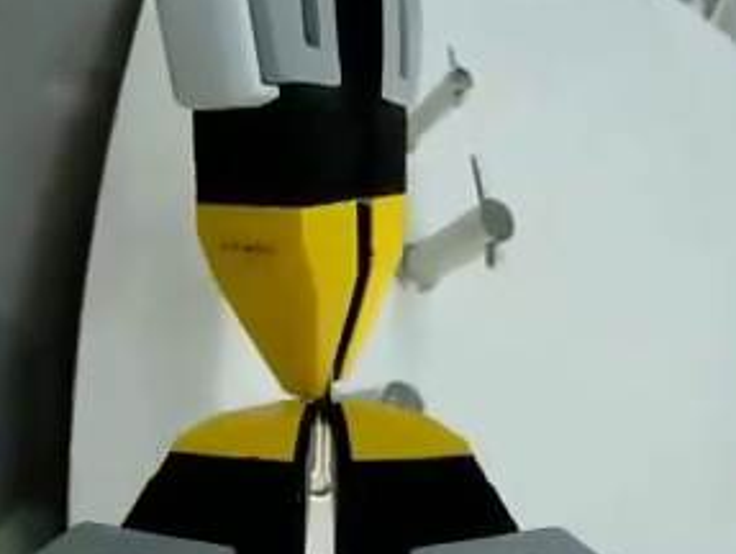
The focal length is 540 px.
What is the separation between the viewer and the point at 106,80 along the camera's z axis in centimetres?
23.0

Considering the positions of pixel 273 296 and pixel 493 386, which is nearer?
pixel 273 296

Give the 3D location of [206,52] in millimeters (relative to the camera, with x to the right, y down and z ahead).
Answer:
(-28, -39, 86)

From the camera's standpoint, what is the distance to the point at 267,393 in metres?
0.219

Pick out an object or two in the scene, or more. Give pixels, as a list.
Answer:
- thin metal cotter pin [324, 465]

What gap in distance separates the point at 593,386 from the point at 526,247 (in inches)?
3.77

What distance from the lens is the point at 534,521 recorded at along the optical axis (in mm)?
260

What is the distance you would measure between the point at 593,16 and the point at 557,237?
0.291m

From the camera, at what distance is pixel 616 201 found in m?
0.376

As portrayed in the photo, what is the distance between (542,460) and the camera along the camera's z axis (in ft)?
0.898

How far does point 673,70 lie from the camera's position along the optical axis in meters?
0.526

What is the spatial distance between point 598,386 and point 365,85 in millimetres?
269

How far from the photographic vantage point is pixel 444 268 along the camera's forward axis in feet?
0.802

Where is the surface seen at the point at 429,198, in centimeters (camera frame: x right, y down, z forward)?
(3.4, -4.2, 29.0)

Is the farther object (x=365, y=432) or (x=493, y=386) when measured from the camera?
(x=493, y=386)

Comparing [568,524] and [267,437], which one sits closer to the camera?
[267,437]

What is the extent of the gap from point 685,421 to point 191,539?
0.389m

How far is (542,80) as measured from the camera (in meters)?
0.380
